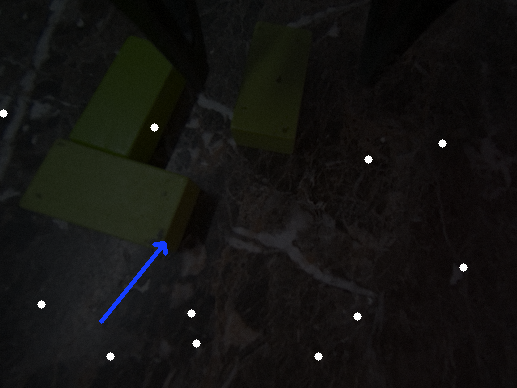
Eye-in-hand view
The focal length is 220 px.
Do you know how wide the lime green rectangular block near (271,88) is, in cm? Around 3.0 centimeters across.
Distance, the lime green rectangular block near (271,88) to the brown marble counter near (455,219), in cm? Somewhere around 10.9 centimeters.
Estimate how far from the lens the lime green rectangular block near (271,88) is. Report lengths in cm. Roughly 10.4 centimeters from the viewpoint.
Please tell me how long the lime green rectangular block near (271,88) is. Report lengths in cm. I make the lime green rectangular block near (271,88) about 6.2 centimeters.
